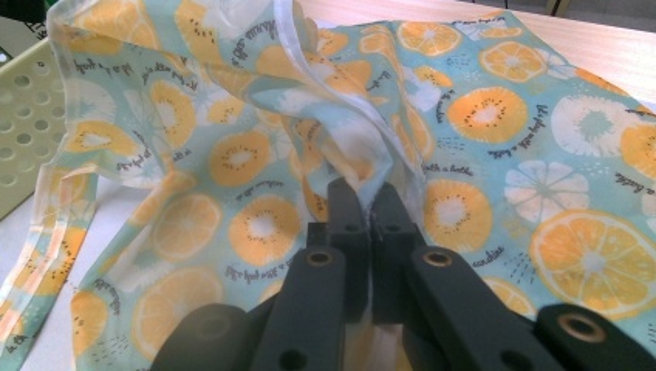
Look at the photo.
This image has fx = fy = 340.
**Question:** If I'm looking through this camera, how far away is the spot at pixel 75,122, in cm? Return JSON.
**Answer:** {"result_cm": 20.3}

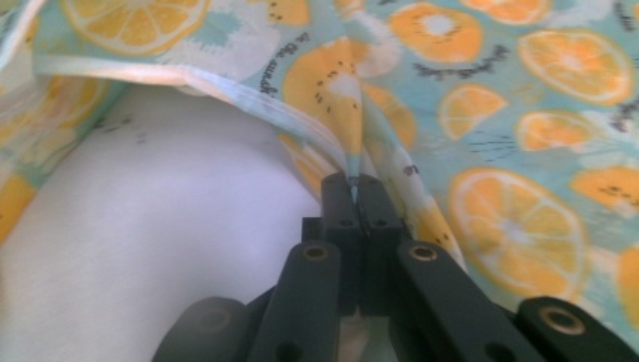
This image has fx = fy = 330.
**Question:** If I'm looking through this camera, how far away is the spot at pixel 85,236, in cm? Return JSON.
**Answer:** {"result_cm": 9.0}

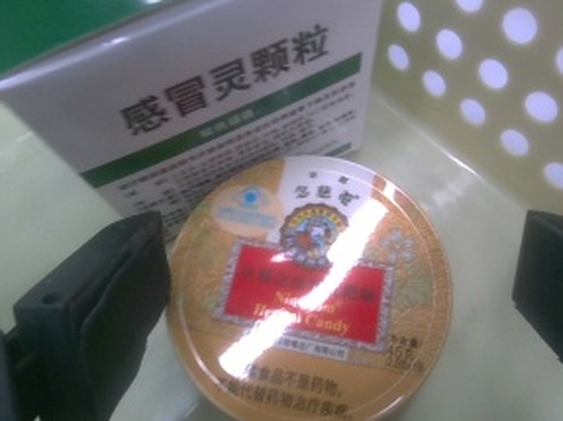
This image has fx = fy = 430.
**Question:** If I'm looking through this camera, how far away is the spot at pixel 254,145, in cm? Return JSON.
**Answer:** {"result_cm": 11.3}

